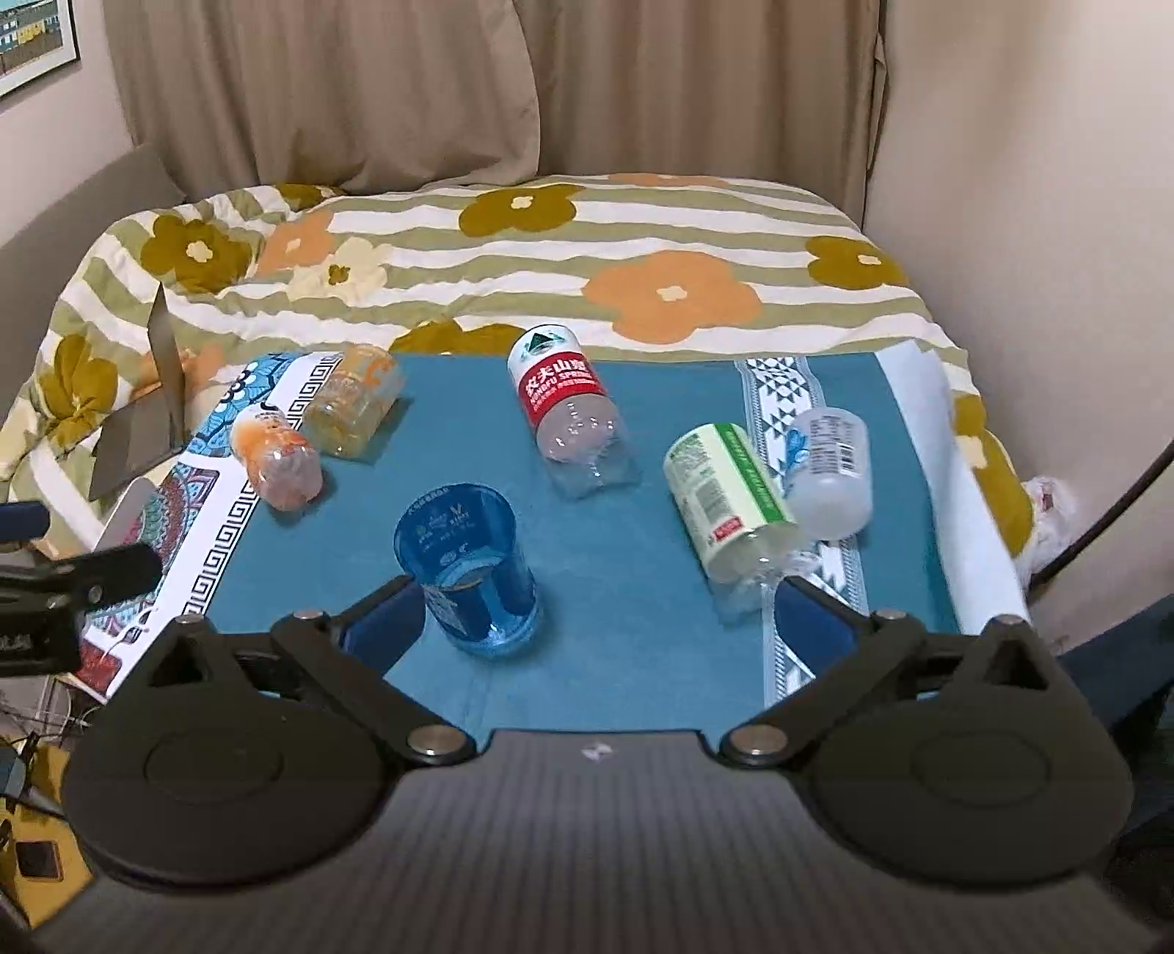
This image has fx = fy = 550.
**Question:** For a two-finger grasp, how wide is the red-label bottle?
**Answer:** 2.2 in

